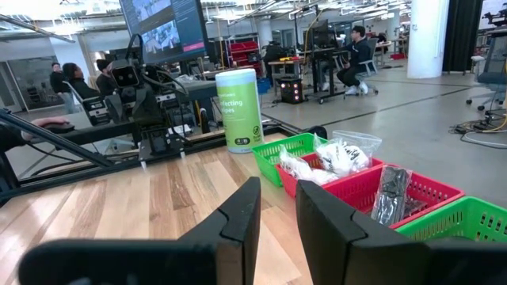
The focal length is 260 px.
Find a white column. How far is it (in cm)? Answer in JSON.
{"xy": [428, 20], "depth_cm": 545.1}
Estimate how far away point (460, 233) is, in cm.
31.6
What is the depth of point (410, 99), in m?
4.703
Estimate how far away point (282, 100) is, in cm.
582.3
